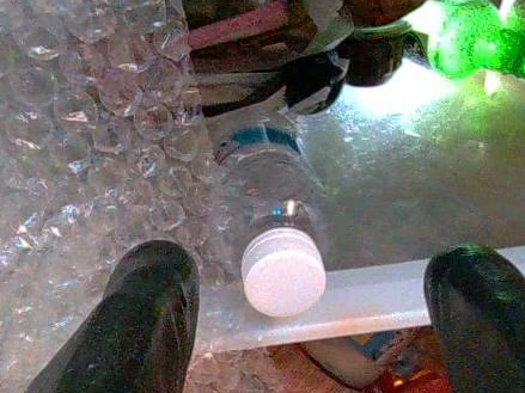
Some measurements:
Along the viewing direction, how far away is the bottle at (459, 34)? -> 418mm.
In the real world, how wide is the white cap at (281, 266)? -> 29mm.
